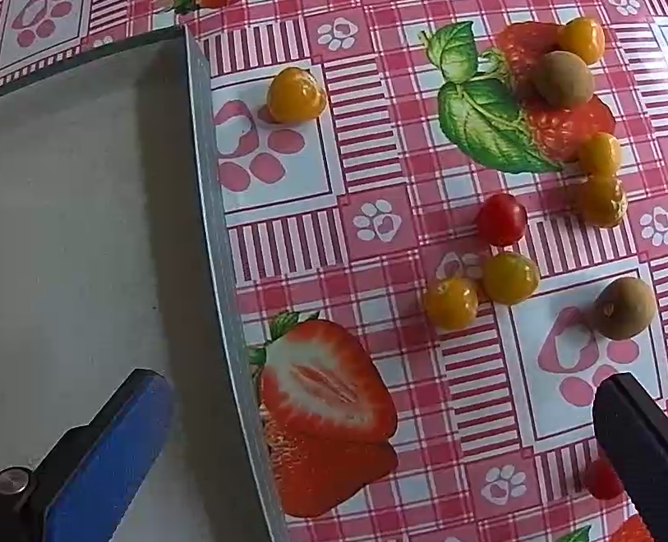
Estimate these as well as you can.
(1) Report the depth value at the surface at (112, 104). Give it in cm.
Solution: 22.7 cm
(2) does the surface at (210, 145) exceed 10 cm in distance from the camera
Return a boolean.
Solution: true
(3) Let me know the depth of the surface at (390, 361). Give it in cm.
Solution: 20.6 cm
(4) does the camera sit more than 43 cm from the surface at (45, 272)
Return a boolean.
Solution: false
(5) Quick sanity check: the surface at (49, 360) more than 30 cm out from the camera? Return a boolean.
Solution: false
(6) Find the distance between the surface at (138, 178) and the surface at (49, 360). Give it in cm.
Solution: 9.8 cm
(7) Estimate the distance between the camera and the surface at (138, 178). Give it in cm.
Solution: 22.1 cm
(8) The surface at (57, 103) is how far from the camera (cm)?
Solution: 22.5 cm
